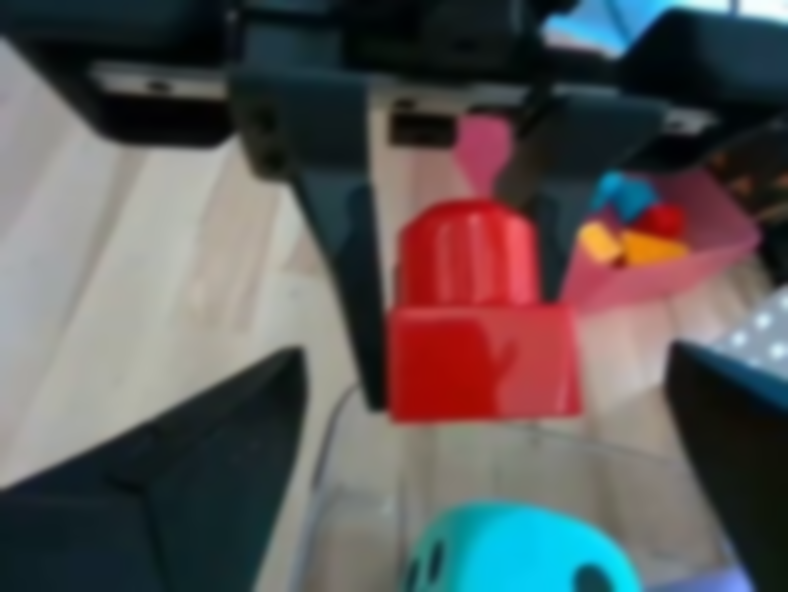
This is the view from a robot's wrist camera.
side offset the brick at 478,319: Left: 0.006 m
